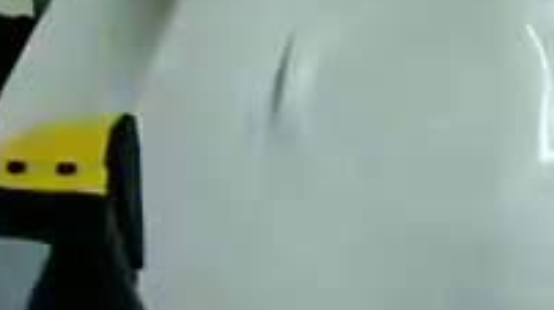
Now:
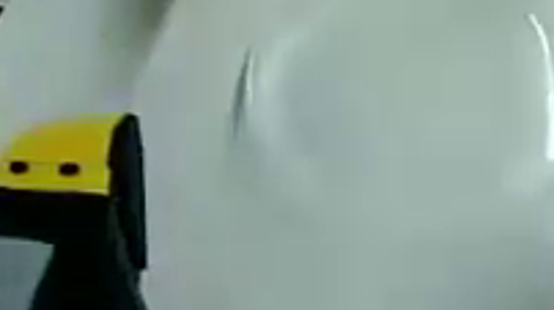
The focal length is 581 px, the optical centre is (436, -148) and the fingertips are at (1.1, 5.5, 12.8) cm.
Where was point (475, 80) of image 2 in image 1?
[483, 84]
